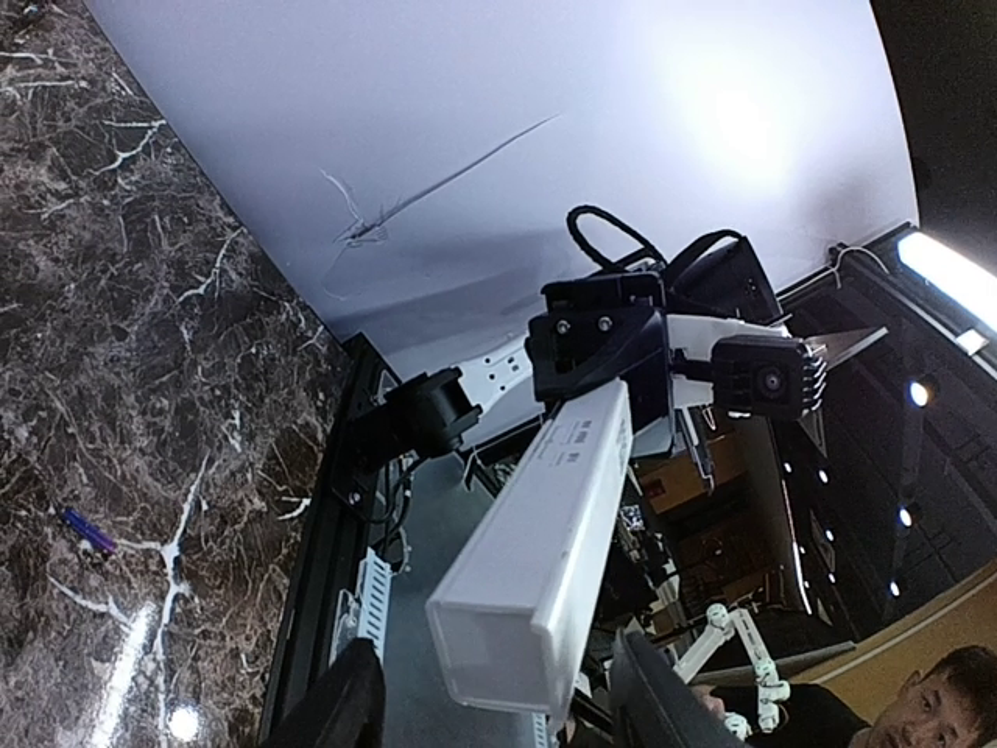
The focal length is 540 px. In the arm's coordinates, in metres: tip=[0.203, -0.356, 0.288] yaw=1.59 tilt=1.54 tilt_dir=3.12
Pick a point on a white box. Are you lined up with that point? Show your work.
White box: at (546, 546)
Spot straight below the gripper: (498, 659)
Gap right in the image ~ -0.006 m, after correcting for the viewing angle (in raw pixels, the point is right of the landing spot)
Gap up in the image ~ 0.020 m
Image right, in the arm's axes = (cos(yaw), sin(yaw)) = (cos(1.59), sin(1.59)) = (-0.019, 1.000)
Image up, in the arm's axes = (-sin(yaw), cos(yaw)) = (-1.000, -0.019)
Move = gap right * image right + gap up * image up = -0.006 * (-0.019, 1.000) + 0.020 * (-1.000, -0.019) = (-0.020, -0.006) m
Goal = tip + move = (0.203, -0.356) + (-0.020, -0.006) = (0.183, -0.362) m
Distance to move = sqrt((-0.020)**2 + (-0.006)**2) = 0.021 m
Lined up (within 0.02 m)? 0.021 >= 0.02, so no
